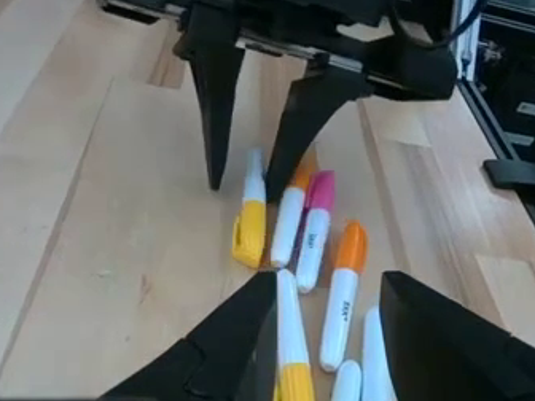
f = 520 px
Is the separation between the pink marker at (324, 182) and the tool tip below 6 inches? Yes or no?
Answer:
no
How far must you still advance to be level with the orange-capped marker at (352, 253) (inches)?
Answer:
5.3 inches
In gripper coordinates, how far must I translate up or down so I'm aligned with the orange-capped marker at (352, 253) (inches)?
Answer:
2.1 inches down
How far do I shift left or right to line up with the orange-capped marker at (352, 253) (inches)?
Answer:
0.9 inches to the right
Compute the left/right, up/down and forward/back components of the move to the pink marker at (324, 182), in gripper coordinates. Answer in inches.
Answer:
0.4 inches to the right; 1.2 inches down; 7.3 inches forward
